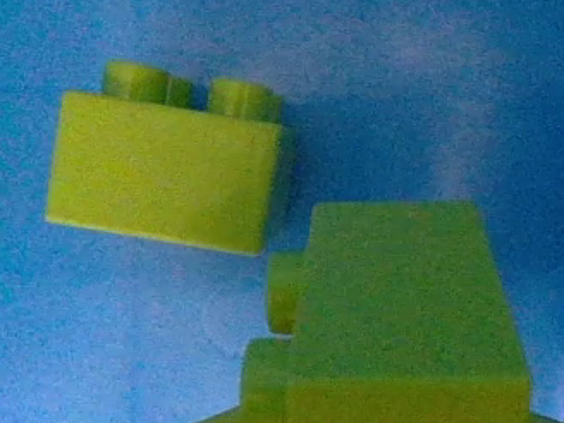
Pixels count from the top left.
Prompt: Can you tell me which is farther away, the lime green lego at pixel column 399, row 368 or the spot at column 430, row 28?
Response: The spot at column 430, row 28 is the more distant one.

Prompt: The spot at column 411, row 95 is how far from the camera in inches? No need to be exact.
Response: Roughly 5 inches.

Prompt: Estimate the distance from the camera to the spot at column 539, row 263. Use inches. No need to be exact.
Response: About 5 inches from the camera.

Prompt: What depth would a depth sensor at the camera report for the spot at column 91, row 368 in inches? No need to be exact.
Response: Around 5 inches.

Prompt: What is the distance between the camera and the spot at column 423, row 140 in inches? No need to be exact.
Response: Depth: 5 inches.

Prompt: what depth is the spot at column 74, row 291 at
Use inches. No need to be exact.
Response: Somewhere near 5 inches.

Prompt: Give me the range from the camera to the spot at column 116, row 306. Use inches. No need to be exact.
Response: 5 inches from the camera.

